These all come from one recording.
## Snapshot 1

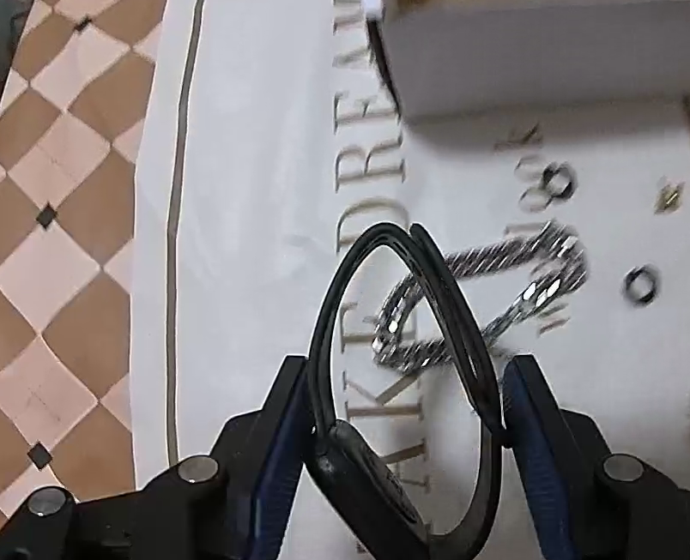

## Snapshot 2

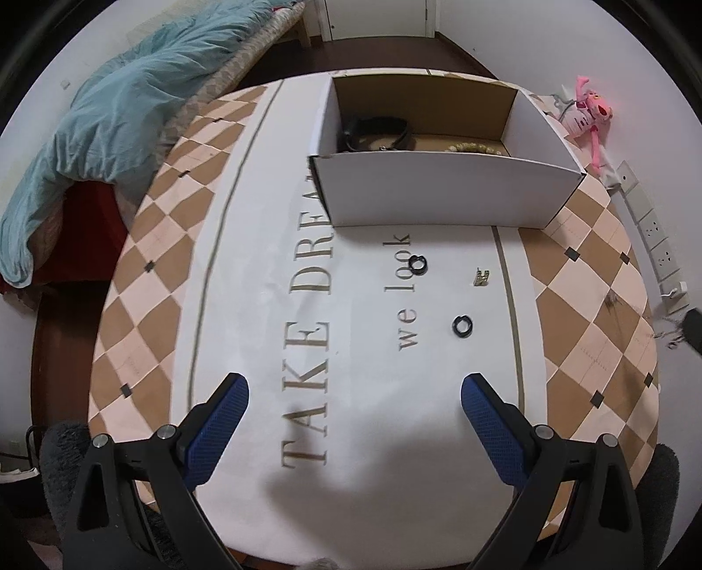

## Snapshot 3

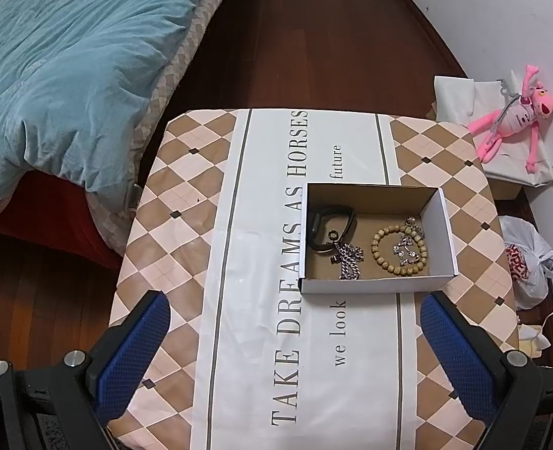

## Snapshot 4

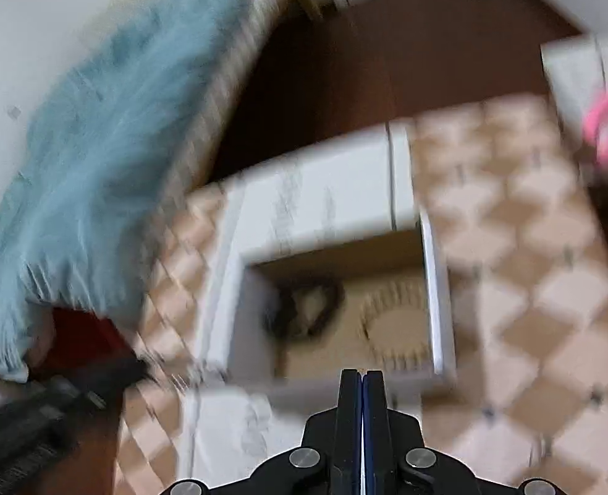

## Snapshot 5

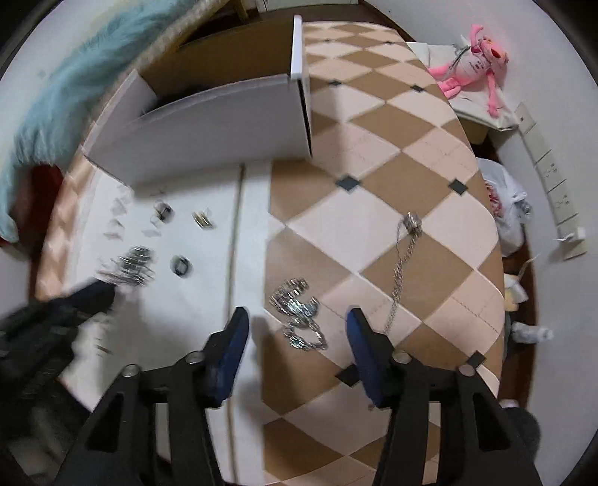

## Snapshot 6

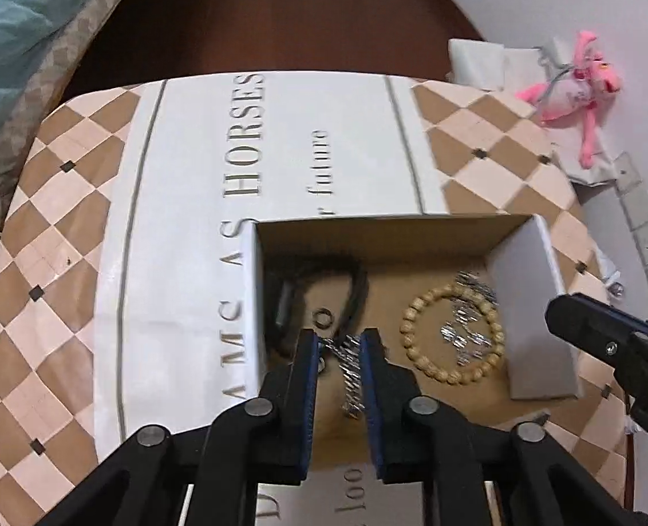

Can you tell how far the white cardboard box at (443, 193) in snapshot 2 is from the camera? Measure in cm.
Looks like 15.6 centimetres.
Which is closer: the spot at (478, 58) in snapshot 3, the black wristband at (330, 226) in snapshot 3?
Looks like the black wristband at (330, 226) in snapshot 3.
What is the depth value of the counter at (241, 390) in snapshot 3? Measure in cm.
Around 33.0 centimetres.
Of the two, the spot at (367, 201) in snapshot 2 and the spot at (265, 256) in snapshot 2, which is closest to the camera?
Should be the spot at (367, 201) in snapshot 2.
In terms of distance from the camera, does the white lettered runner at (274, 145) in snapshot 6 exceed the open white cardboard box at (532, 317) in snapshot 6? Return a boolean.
True
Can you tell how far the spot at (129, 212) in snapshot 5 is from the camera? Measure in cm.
The spot at (129, 212) in snapshot 5 sits about 17.4 centimetres away.
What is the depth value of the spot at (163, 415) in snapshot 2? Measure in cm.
I'd estimate 15.5 centimetres.
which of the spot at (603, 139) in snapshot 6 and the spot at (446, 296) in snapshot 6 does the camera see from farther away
The spot at (603, 139) in snapshot 6 lies farther out.
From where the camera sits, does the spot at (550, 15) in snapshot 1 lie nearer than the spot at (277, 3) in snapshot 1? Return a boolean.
True
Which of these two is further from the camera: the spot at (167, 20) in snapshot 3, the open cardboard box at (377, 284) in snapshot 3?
The spot at (167, 20) in snapshot 3 is further.
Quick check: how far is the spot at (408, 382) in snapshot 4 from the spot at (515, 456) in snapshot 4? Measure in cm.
That's roughly 10.1 centimetres.
